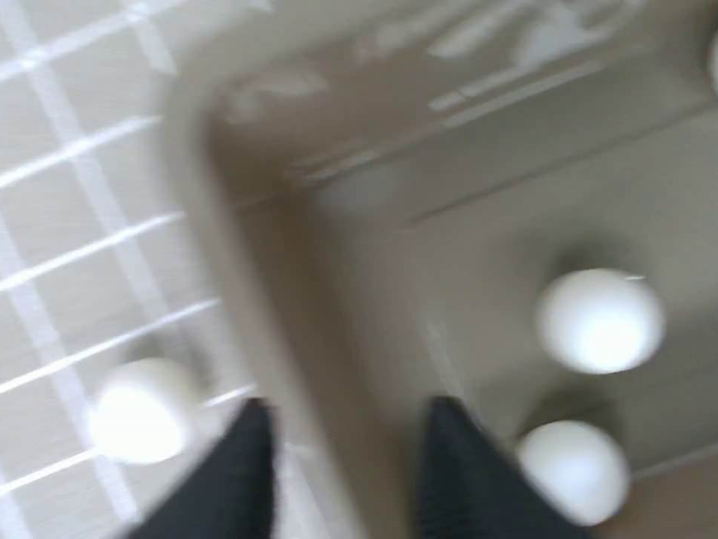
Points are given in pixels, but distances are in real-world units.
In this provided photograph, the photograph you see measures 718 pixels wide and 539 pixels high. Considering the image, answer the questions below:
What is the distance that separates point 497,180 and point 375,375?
9.6 cm

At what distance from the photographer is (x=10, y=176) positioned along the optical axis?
28.3 cm

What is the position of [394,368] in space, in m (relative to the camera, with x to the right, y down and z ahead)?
(0.015, 0.042, 0.285)

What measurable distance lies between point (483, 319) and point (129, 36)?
191 millimetres

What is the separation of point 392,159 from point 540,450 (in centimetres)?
13.0

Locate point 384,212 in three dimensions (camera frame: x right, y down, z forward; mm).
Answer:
(11, -24, 284)

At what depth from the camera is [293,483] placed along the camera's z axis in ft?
0.93

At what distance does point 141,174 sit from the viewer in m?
0.28

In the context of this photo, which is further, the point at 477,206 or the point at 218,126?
the point at 477,206

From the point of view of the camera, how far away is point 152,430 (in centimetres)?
26.3

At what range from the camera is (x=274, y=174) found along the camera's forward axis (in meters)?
0.27

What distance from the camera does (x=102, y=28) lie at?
0.28m

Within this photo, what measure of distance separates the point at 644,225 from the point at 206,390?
0.643ft

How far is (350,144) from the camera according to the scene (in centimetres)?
28.1

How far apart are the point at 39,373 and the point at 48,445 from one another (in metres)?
0.03

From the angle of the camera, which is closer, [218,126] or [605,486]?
[218,126]

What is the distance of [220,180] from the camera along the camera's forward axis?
19.8 cm

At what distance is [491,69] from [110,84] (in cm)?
15.8

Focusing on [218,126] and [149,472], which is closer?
[218,126]

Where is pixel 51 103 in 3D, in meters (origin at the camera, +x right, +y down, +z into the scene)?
(-0.130, -0.070, 0.283)

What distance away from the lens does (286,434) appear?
0.19 m
